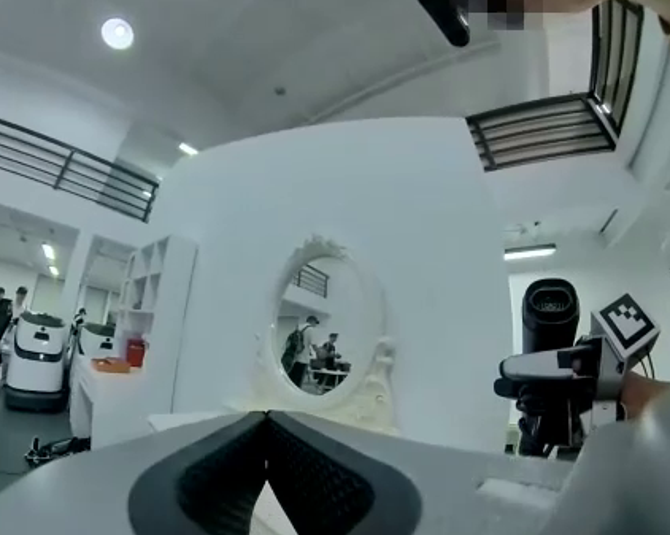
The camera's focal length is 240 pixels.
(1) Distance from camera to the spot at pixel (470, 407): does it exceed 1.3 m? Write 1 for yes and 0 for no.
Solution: 0
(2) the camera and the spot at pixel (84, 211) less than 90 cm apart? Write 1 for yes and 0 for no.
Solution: 0
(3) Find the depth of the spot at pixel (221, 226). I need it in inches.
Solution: roughly 66.7 in
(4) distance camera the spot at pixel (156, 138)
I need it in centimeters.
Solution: roughly 391.5 cm
